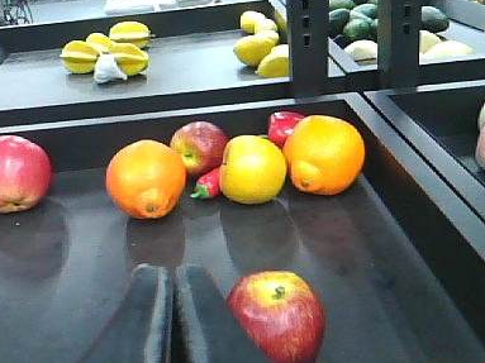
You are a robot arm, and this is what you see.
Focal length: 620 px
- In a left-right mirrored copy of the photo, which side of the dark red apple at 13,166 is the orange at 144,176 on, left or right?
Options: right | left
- left
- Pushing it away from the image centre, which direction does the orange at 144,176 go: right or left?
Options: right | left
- left
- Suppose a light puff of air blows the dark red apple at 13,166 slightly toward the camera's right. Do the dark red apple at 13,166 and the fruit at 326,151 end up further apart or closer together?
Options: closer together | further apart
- closer together
